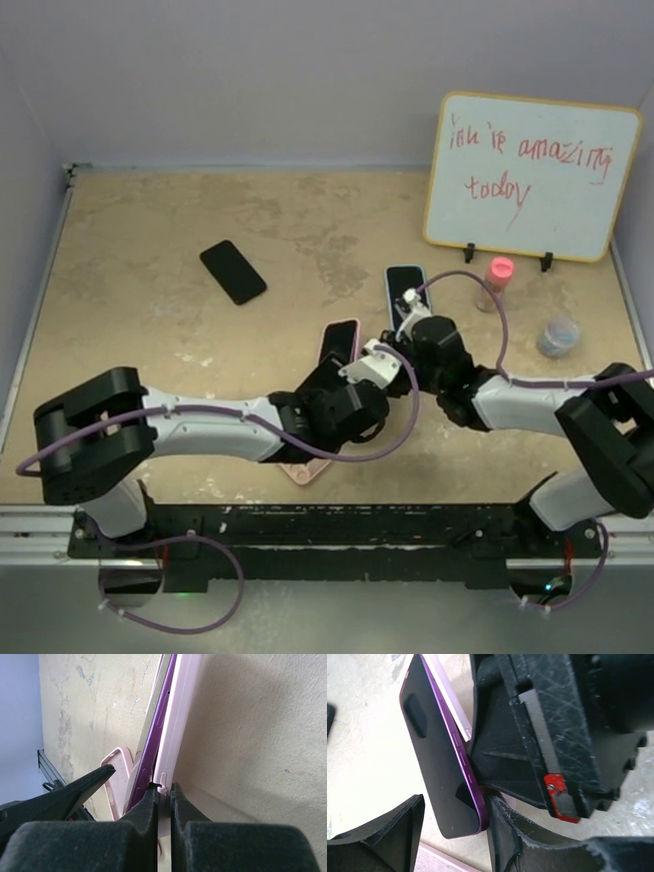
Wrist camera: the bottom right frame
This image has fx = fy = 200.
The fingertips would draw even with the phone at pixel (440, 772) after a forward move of 19 mm.
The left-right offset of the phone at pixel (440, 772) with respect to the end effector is 12 mm to the left.
